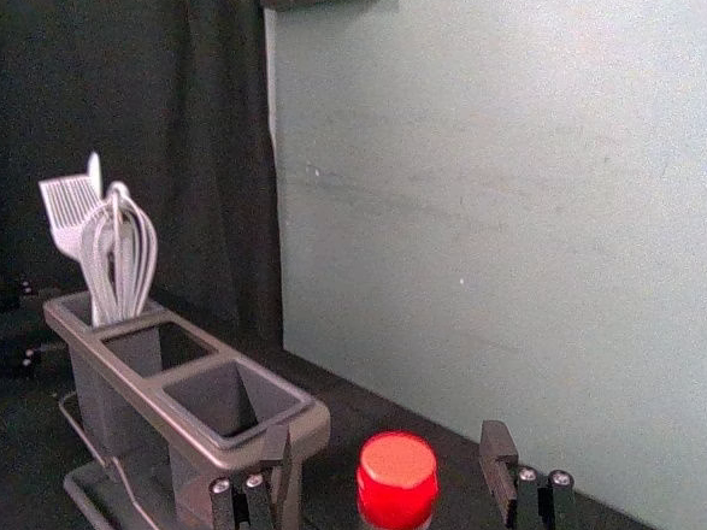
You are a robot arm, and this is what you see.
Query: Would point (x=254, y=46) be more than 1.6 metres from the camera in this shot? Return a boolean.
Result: False
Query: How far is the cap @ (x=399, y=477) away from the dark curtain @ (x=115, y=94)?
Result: Approx. 0.85 metres
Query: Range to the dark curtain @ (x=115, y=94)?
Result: Approx. 0.80 metres
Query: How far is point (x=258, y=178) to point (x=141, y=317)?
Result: Approx. 0.67 metres
